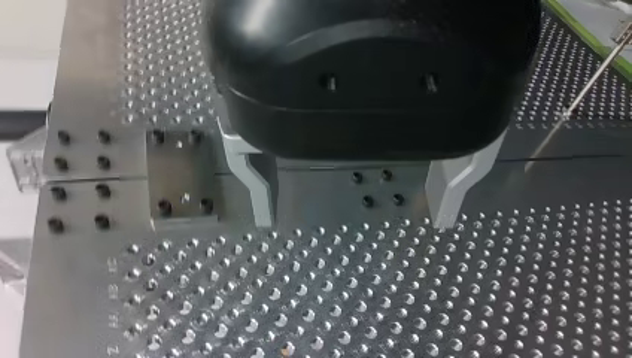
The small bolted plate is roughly 2 inches across.
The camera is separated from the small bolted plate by 14 inches.
